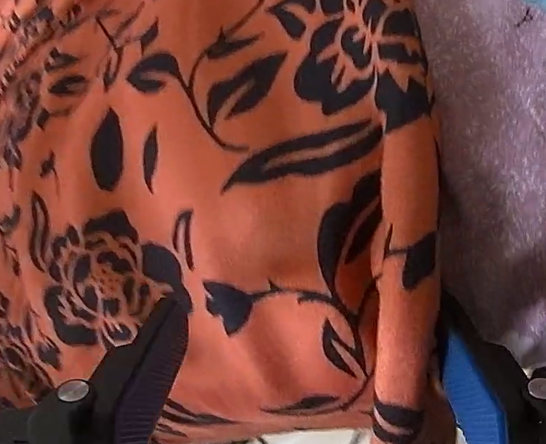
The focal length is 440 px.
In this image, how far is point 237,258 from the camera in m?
0.133

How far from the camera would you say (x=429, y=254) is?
0.096 meters

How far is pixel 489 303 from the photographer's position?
110 millimetres

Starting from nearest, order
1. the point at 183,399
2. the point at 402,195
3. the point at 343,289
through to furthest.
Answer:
the point at 402,195
the point at 343,289
the point at 183,399

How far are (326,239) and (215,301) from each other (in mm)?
45

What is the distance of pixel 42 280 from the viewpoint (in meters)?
0.181

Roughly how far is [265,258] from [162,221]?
0.149 feet

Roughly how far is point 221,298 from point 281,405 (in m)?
0.041

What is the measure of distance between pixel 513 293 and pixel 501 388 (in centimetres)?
4.1

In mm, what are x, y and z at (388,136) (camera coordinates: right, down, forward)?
(28, -21, 102)

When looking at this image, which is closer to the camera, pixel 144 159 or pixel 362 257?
pixel 362 257

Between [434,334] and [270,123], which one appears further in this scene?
[270,123]

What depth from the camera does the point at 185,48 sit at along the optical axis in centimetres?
15.0

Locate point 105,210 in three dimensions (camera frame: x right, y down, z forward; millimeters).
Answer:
(-68, -4, 167)

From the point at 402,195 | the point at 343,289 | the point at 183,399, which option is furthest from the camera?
the point at 183,399

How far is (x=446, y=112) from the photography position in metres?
0.110

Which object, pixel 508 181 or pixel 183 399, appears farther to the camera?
pixel 183 399

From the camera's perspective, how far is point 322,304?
0.396 feet

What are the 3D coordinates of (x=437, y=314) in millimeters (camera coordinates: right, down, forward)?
(40, 23, 100)

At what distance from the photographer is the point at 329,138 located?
119mm

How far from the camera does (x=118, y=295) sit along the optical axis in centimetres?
16.1

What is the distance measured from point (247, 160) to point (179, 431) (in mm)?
120
